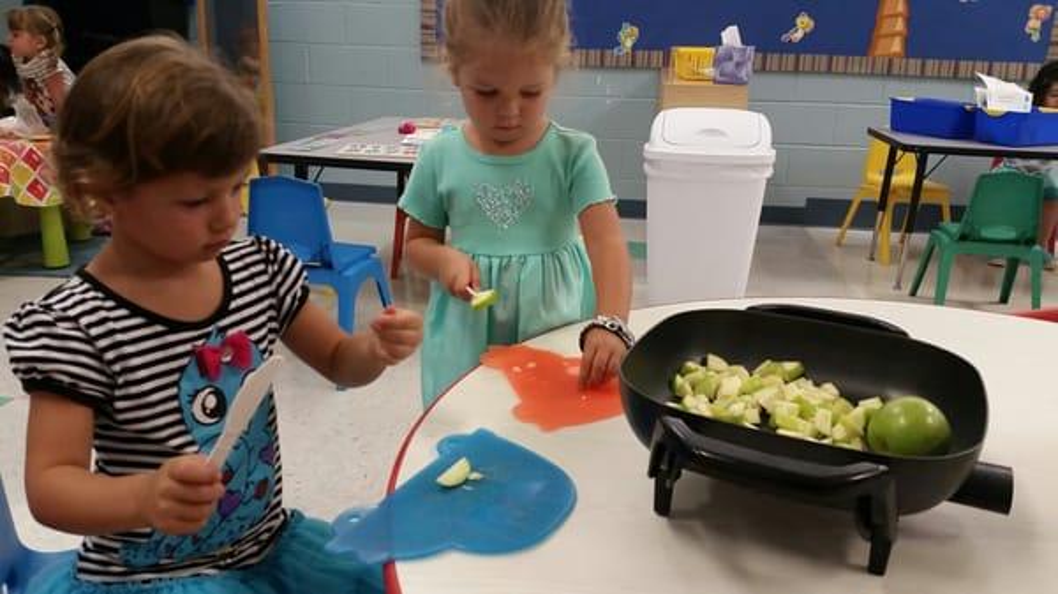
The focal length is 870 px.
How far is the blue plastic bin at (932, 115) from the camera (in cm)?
349.6
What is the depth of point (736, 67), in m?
3.754
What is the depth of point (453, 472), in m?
0.719
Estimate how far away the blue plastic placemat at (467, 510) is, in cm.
67.9
